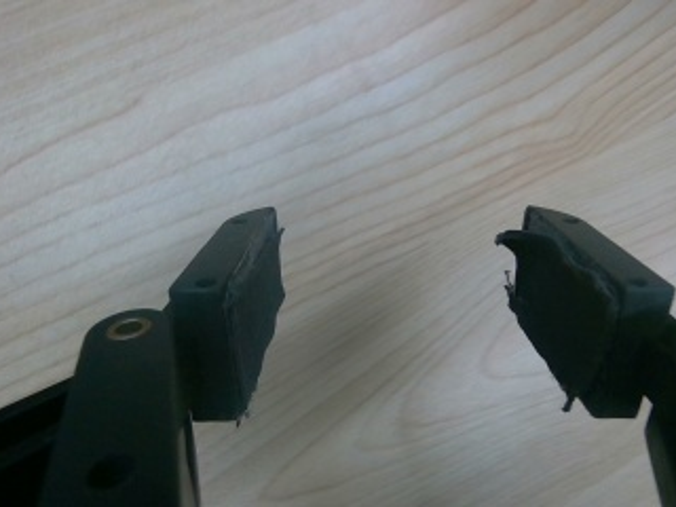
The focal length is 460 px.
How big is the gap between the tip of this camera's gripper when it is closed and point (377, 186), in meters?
0.048

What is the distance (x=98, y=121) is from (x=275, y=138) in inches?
2.26

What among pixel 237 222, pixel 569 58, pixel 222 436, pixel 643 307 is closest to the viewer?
pixel 643 307

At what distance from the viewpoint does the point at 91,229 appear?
0.487 ft

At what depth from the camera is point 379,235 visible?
14.9 cm

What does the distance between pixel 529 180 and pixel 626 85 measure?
5.4cm

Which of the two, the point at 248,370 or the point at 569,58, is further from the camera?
the point at 569,58

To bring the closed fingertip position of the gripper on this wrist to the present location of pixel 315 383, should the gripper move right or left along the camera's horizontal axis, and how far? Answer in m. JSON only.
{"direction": "left", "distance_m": 0.019}

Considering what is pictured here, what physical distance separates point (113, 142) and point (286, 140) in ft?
0.182

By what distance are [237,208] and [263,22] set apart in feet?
0.220

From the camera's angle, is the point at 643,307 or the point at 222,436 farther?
the point at 222,436

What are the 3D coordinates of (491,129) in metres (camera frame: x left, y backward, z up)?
(-0.053, -0.156, 0.043)

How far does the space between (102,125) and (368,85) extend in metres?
0.089

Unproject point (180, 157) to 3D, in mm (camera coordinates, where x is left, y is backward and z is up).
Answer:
(51, -153, 31)

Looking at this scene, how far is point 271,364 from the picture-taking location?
0.143 metres

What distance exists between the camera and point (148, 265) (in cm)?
14.7

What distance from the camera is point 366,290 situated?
147 millimetres

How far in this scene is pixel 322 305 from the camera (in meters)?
0.146

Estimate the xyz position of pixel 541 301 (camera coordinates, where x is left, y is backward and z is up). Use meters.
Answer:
(-0.044, -0.097, -0.010)

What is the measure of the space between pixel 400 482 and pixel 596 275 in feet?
0.303

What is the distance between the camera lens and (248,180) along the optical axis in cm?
15.2

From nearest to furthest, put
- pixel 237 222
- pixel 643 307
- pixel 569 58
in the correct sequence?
1. pixel 643 307
2. pixel 237 222
3. pixel 569 58

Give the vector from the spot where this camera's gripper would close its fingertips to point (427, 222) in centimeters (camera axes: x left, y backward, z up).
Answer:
(-1.8, -4.3, 0.6)

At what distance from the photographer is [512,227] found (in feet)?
0.495

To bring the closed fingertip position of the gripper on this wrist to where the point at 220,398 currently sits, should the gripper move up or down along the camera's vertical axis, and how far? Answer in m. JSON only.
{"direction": "down", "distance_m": 0.030}

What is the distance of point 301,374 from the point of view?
14.2cm

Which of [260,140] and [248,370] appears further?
[260,140]
